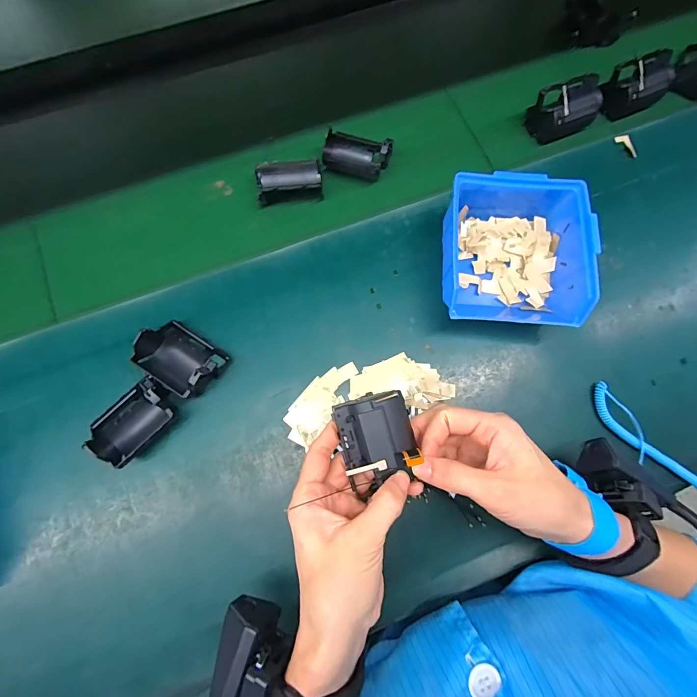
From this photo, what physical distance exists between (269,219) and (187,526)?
325 millimetres

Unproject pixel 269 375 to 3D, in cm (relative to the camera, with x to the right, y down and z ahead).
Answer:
(-7.5, 2.6, 36.2)

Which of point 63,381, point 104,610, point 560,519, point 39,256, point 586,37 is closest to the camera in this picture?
point 560,519

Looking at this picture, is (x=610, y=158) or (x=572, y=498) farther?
(x=610, y=158)

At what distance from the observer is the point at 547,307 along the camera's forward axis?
0.380 metres

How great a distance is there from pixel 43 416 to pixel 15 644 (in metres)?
0.187

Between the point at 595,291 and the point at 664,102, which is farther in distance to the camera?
the point at 664,102

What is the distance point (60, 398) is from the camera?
35.6 cm

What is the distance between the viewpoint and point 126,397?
34.9 cm

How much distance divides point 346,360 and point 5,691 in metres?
0.389

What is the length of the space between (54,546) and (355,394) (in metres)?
0.291

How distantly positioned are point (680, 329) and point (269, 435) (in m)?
0.423

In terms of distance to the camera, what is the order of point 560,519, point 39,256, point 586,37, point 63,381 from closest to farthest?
point 560,519 < point 63,381 < point 39,256 < point 586,37

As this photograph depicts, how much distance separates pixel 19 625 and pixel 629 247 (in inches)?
26.55

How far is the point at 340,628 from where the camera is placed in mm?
221

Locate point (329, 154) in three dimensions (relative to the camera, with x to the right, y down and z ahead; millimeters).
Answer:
(-22, -220, 430)

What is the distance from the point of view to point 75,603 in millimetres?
321

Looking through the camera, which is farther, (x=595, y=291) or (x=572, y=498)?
(x=595, y=291)

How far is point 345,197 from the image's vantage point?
0.437 m

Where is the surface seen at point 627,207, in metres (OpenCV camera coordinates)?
(0.303, -0.153, 0.411)

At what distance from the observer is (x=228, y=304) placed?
377 mm

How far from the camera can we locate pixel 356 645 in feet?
0.763

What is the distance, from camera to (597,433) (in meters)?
0.357
